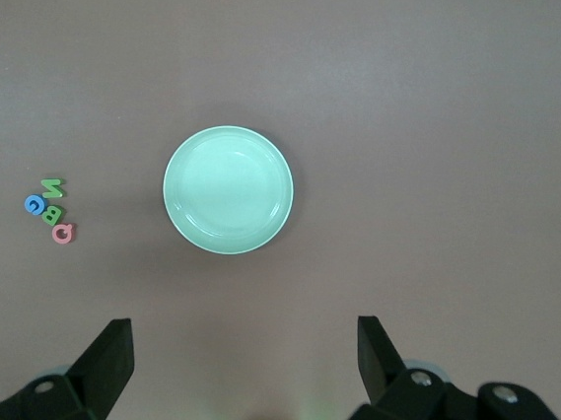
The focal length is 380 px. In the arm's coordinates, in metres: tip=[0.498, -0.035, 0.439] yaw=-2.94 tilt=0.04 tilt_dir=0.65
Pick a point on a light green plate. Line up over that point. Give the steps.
Light green plate: pixel (227, 182)
Where the gripper would land: (271, 185)
Gap right in the picture ≈ -0.070 m
Gap up in the picture ≈ 0.004 m
Picture right, in the arm's axes = (cos(yaw), sin(yaw)) = (cos(-2.94), sin(-2.94)) = (-0.980, -0.200)
Picture up, in the arm's axes = (-sin(yaw), cos(yaw)) = (0.200, -0.980)
Move = gap right × picture right + gap up × picture up = -0.070 × (-0.980, -0.200) + 0.004 × (0.200, -0.980) = (0.069, 0.010) m
New position = tip + move = (0.498, -0.035) + (0.069, 0.010) = (0.567, -0.025) m
Length of the move = √(0.069² + 0.010²) = 0.070 m
Lined up already (within 0.02 m)? 0.070 ≥ 0.02, so no
